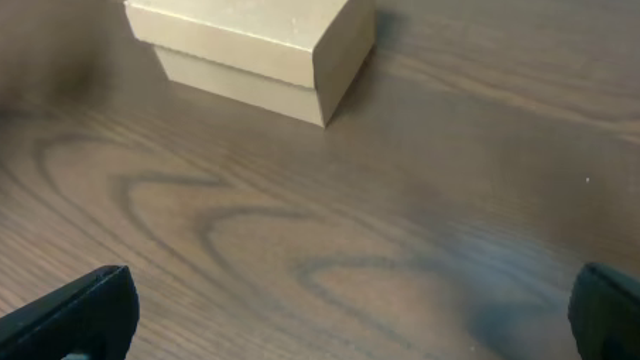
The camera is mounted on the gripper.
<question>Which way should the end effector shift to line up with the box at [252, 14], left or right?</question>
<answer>For the box, it's left.</answer>
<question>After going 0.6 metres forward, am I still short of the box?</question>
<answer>no</answer>
